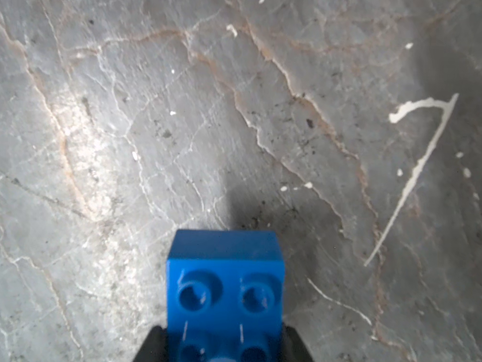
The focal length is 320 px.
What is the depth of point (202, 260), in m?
0.087
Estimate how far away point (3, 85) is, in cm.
12.8
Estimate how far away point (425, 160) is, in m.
0.124
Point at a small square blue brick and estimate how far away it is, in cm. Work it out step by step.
Pixel: (224, 267)
Edge pixels: (168, 337), (279, 337)
Size in the image = 279 - 168 = 111 px
True size ~ 3.1 cm
Distance = focal length * true size / size in the image = 320 * 3.1 / 111 = 8.9 cm
